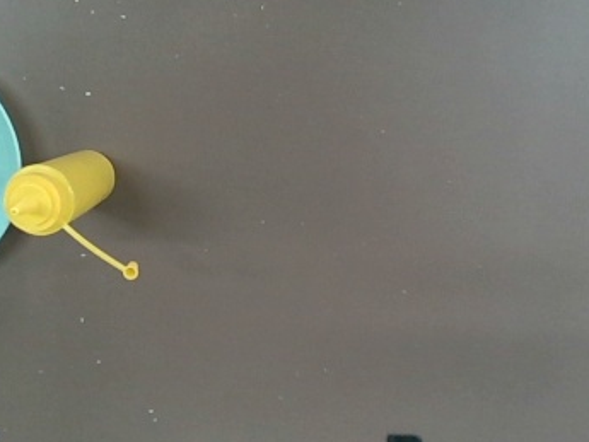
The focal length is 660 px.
| 3D dist the spot at (238,168) to the spot at (516,4) | 268 millimeters. |
| estimated depth of the spot at (58,81) | 544 millimeters. |
| the spot at (465,439) to the spot at (576,46) dist | 364 millimeters. |
| the spot at (238,168) distance from lens | 568 millimeters. |
| distance from camera to the spot at (152,185) | 566 millimeters. |
| depth of the spot at (516,4) | 556 millimeters. |
